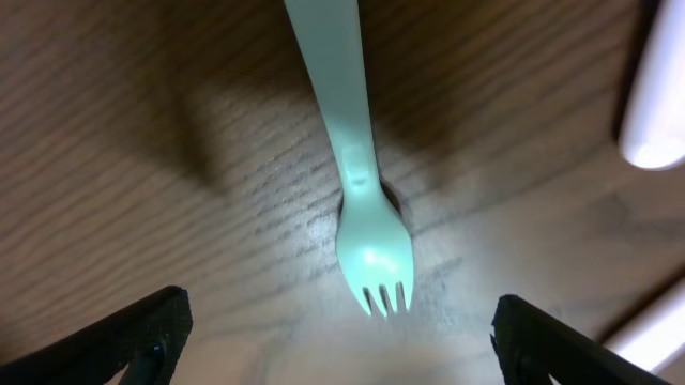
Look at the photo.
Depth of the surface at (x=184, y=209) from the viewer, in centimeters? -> The depth is 12.3 centimeters.
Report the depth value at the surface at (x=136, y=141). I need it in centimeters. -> I'd say 11.3 centimeters.
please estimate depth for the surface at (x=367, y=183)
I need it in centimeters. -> About 11.2 centimeters from the camera.
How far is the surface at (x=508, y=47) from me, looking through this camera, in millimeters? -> About 99 millimeters.
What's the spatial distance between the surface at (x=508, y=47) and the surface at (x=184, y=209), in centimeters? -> Best guess: 11.7 centimeters.
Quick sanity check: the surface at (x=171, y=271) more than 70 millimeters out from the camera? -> Yes
